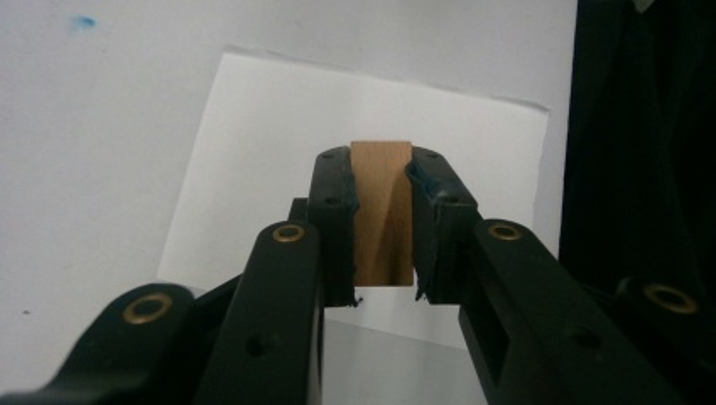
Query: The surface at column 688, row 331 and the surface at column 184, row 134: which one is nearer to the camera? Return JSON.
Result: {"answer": "surface at column 688, row 331"}
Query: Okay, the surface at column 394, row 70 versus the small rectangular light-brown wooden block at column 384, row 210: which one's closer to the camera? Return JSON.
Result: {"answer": "small rectangular light-brown wooden block at column 384, row 210"}
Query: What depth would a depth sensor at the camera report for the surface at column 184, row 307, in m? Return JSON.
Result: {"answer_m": 0.061}
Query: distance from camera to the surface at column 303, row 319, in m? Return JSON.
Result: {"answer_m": 0.056}
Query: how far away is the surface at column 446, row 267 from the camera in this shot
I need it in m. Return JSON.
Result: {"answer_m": 0.086}
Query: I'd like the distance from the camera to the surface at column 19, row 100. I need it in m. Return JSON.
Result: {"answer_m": 0.166}
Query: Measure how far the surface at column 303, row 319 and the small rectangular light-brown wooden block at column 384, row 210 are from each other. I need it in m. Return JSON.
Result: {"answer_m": 0.051}
